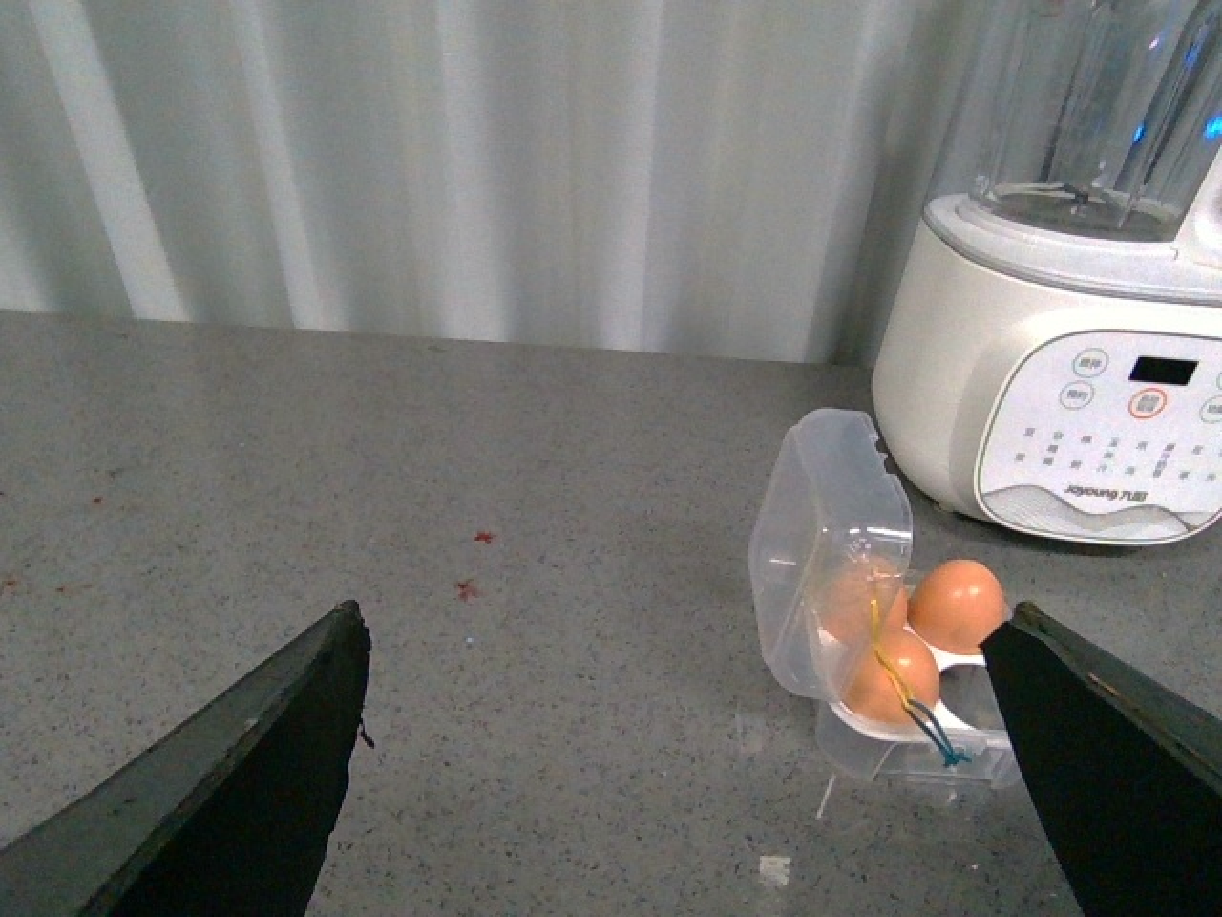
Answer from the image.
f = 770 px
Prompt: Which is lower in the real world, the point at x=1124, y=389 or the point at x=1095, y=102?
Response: point at x=1124, y=389

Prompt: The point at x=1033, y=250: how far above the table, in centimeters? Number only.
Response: 18.0

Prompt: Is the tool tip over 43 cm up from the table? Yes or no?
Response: no

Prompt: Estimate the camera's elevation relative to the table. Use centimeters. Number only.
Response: 27.5

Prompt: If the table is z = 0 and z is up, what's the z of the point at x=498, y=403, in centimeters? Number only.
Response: 0.0

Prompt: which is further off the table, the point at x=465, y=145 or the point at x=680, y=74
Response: point at x=680, y=74

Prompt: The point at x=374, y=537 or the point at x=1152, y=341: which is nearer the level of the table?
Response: point at x=374, y=537

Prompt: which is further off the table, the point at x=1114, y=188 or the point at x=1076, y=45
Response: point at x=1076, y=45

